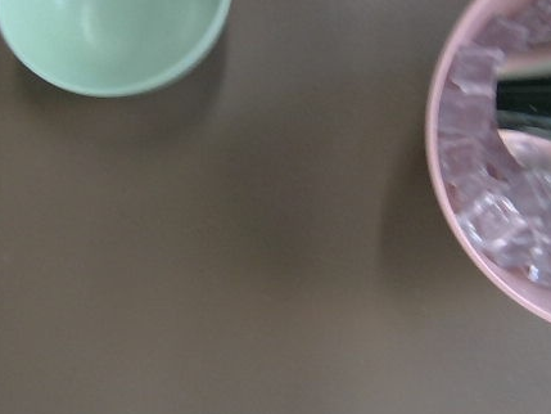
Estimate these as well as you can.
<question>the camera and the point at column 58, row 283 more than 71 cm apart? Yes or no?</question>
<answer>no</answer>
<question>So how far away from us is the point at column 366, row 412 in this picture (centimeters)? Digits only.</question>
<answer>36.3</answer>
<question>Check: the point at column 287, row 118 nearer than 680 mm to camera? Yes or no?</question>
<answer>yes</answer>
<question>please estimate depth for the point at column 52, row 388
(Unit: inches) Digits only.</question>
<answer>15.0</answer>
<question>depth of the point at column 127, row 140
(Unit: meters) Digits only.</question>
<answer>0.379</answer>
